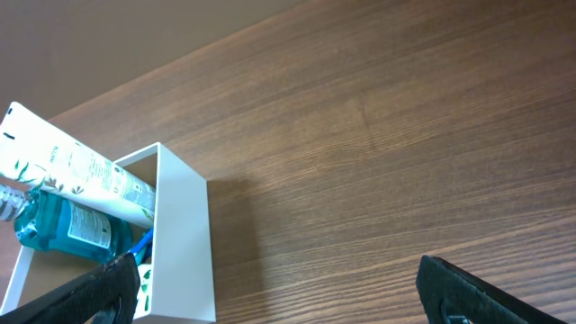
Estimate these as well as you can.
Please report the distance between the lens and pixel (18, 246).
roughly 49.0 centimetres
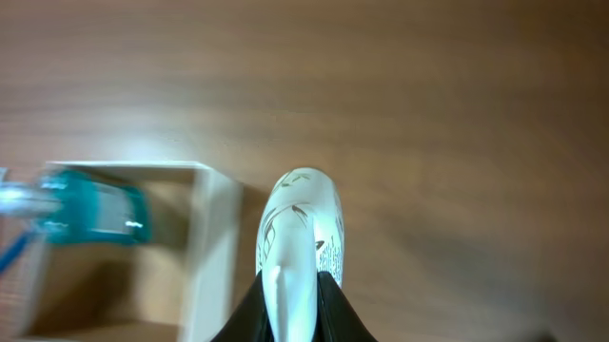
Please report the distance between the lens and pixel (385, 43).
roughly 43.8 centimetres
